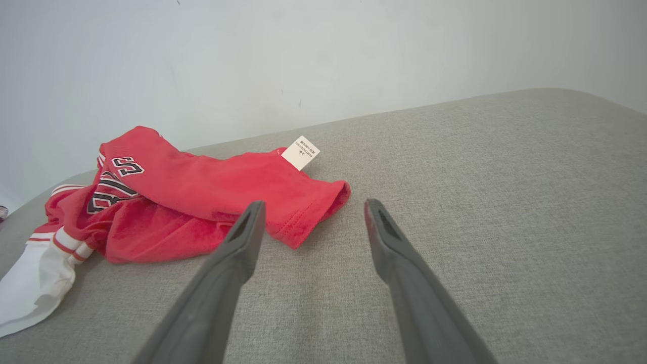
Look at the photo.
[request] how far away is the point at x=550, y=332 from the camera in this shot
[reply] The camera is separated from the point at x=550, y=332 by 12.5 cm.
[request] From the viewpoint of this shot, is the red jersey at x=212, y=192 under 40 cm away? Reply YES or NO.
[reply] YES
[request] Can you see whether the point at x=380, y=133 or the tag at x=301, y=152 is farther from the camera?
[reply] Of the point at x=380, y=133 and the tag at x=301, y=152, the more distant from the viewpoint is the point at x=380, y=133.
